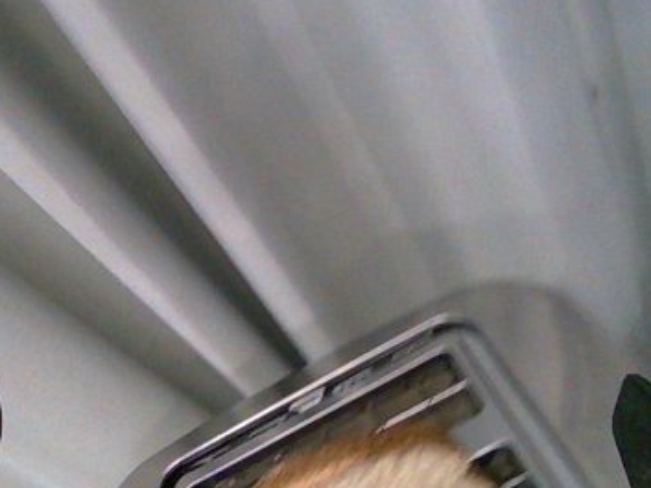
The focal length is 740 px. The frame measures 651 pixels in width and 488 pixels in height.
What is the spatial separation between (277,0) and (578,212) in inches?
8.22

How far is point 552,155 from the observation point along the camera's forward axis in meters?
0.396

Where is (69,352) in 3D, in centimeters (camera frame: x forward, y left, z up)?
(37.4, 13.5, -5.7)

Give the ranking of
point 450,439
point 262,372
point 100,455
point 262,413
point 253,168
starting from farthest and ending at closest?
point 262,372 > point 100,455 > point 253,168 > point 262,413 > point 450,439

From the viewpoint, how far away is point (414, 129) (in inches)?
15.63

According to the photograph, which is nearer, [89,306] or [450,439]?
[450,439]

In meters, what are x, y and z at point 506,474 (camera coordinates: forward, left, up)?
(0.288, -0.067, -0.087)

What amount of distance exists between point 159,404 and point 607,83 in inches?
12.14

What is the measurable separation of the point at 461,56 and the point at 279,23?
0.087 metres

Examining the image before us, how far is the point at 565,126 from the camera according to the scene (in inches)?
15.58

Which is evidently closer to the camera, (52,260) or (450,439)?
(450,439)

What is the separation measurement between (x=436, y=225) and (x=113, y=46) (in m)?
0.225

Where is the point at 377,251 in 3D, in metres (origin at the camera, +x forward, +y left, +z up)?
(0.452, -0.030, -0.004)

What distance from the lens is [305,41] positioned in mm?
361

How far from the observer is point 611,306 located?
49.4 cm

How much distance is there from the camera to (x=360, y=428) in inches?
12.94

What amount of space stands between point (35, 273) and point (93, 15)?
0.145 meters

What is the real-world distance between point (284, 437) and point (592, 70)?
10.00 inches

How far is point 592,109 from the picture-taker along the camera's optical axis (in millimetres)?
417

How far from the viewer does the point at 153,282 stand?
1.213 ft

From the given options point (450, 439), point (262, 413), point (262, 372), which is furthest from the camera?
point (262, 372)

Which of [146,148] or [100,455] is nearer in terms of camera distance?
[146,148]

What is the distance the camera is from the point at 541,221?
0.424 m
